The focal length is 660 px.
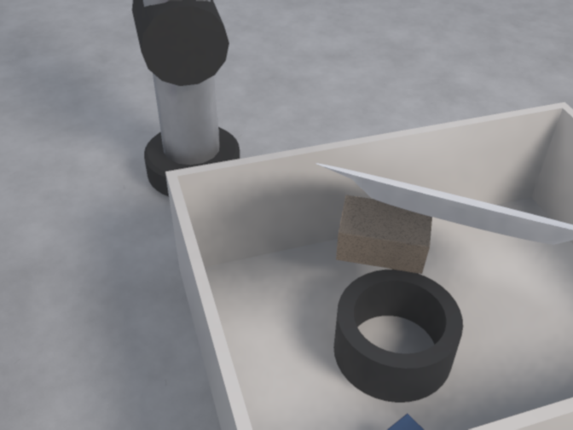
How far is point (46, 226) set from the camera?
68.4 centimetres

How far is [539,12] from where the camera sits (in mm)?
1074

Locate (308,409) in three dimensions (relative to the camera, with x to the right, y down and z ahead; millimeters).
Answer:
(17, 156, 526)

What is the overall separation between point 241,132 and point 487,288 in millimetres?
355

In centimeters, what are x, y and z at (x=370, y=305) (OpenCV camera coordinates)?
(7.5, 8.1, 58.0)

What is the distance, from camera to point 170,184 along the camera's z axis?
1.801 ft

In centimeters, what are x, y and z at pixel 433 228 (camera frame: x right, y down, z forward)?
(15.4, 1.4, 68.4)

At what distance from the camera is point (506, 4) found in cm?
109.4

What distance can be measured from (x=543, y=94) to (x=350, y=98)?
267mm

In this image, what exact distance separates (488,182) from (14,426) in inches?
19.54

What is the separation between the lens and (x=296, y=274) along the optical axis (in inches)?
24.95

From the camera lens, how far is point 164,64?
606mm

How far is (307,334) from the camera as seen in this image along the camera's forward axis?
0.581 m

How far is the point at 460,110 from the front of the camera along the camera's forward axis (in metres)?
0.854

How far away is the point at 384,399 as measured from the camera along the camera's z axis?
531mm

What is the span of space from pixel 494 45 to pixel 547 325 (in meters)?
0.539

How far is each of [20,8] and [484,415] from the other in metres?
0.926

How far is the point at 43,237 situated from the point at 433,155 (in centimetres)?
39.9
